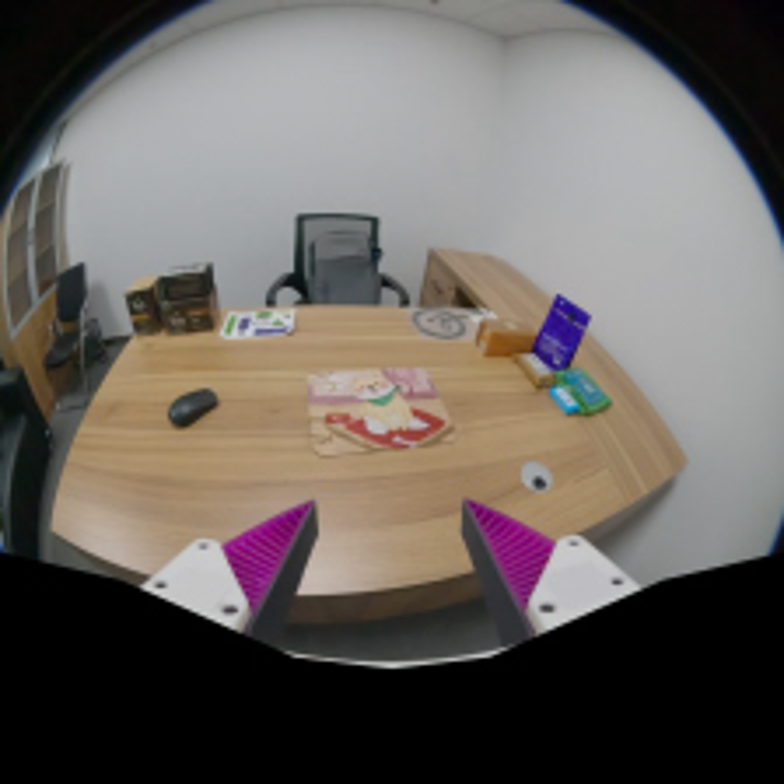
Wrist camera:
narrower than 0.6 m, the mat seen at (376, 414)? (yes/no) yes
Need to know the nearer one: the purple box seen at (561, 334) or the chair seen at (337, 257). the purple box
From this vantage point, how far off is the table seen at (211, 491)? 0.385 m
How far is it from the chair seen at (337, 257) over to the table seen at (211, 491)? 1.185 m
